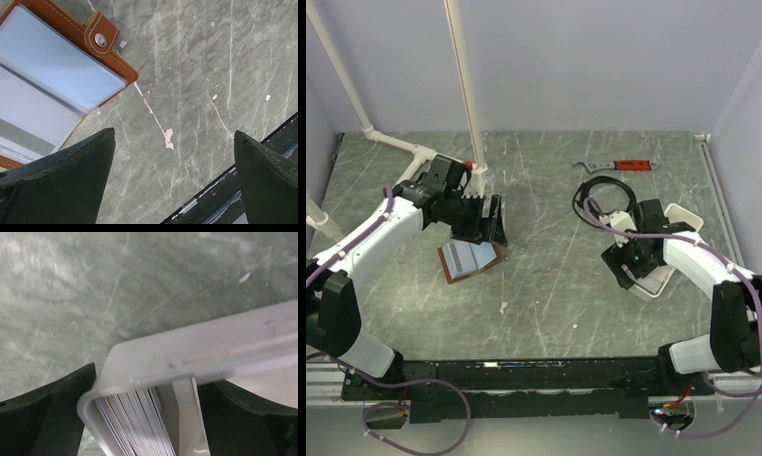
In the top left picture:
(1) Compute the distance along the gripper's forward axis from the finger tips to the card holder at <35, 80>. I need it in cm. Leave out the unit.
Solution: 6.4
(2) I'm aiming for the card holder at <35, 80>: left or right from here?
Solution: left
